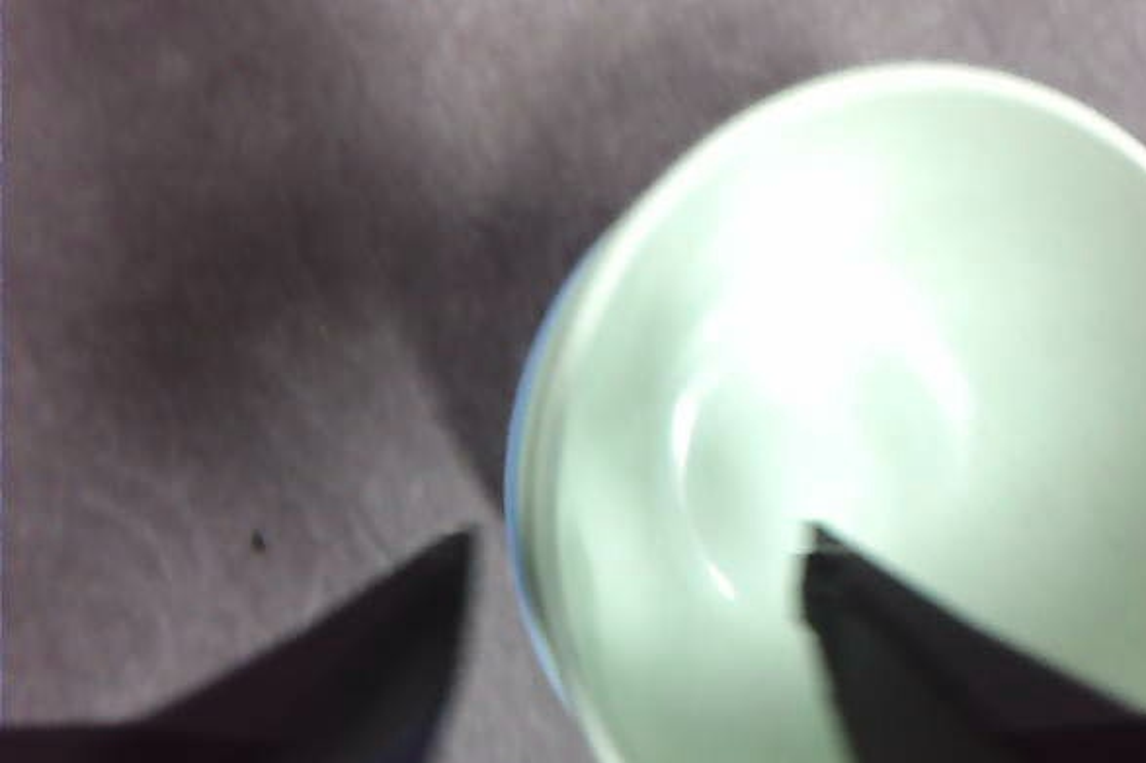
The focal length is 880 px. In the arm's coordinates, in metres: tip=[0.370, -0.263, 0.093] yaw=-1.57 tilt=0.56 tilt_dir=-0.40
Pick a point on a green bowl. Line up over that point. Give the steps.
Green bowl: pixel (922, 315)
Where the gripper would land: (587, 543)
Error right in the picture ≈ 0.088 m
Error up in the picture ≈ 0.054 m
Picture right, in the arm's axes = (cos(yaw), sin(yaw)) = (cos(-1.57), sin(-1.57)) = (0.001, -1.000)
Picture up, in the arm's axes = (-sin(yaw), cos(yaw)) = (1.000, 0.001)
Move = error right · picture right + error up · picture up = 0.088 · (0.001, -1.000) + 0.054 · (1.000, 0.001) = (0.054, -0.088) m
Target = tip + move = (0.370, -0.263) + (0.054, -0.088) = (0.424, -0.351) m
Distance to move = √(0.054² + (-0.088)²) = 0.103 m
Lined up to begin with (within 0.02 m)? 0.103 ≥ 0.02, so no
